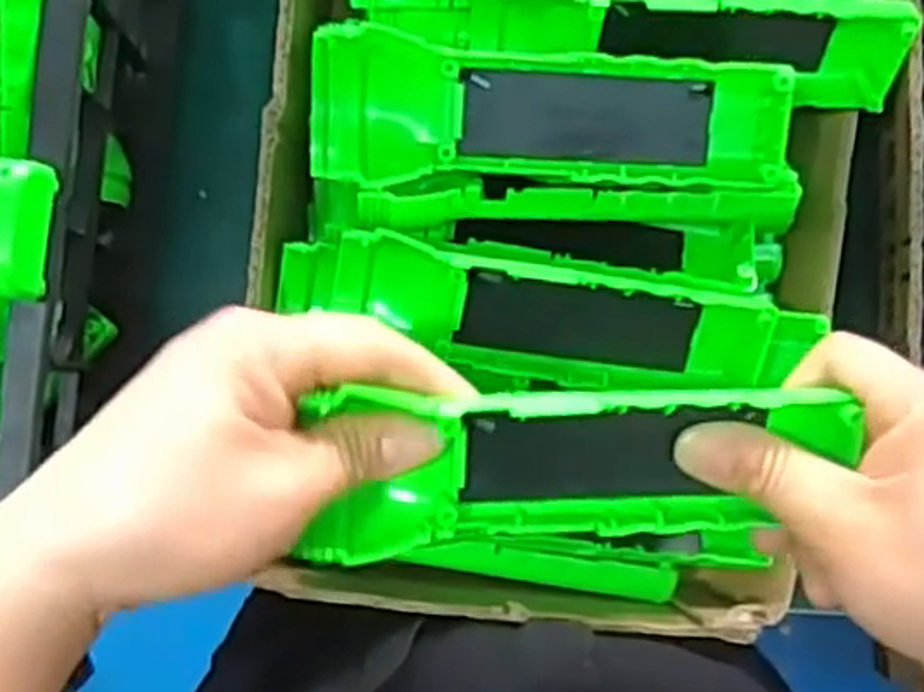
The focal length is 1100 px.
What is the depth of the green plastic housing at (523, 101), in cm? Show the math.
Edge pixels: (310, 104), (793, 107)
Actual size: about 17.3 cm
Size in the image = sqrt((793 - 310)^2 + (107 - 104)^2) = 483 px
Depth = focal length * actual size / size in the image = 1100 * 17.3 / 483 = 39.4 cm
